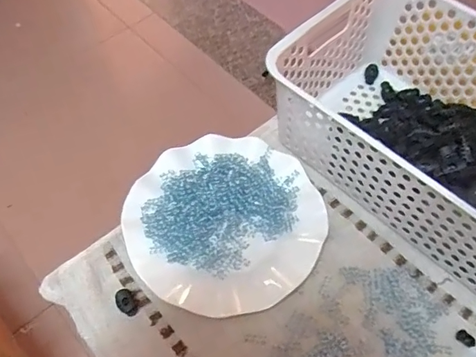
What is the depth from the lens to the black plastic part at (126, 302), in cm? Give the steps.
Edges: (127, 289), (127, 315)
True span parallel to the image plane ≈ 2.4 cm
Span in pixels = 315 − 289 = 26 px
Focal length ≈ 430 px
Distance = focal length × true span ÷ span in pixels = 430 × 2.4 ÷ 26 = 39.7 cm
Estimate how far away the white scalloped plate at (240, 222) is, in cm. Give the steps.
Edges: (121, 225), (329, 225)
True span parallel to the image plane ≈ 20.0 cm
Span in pixels = 329 − 121 = 208 px
Distance = focal length × true span ÷ span in pixels = 430 × 20.0 ÷ 208 = 41.3 cm
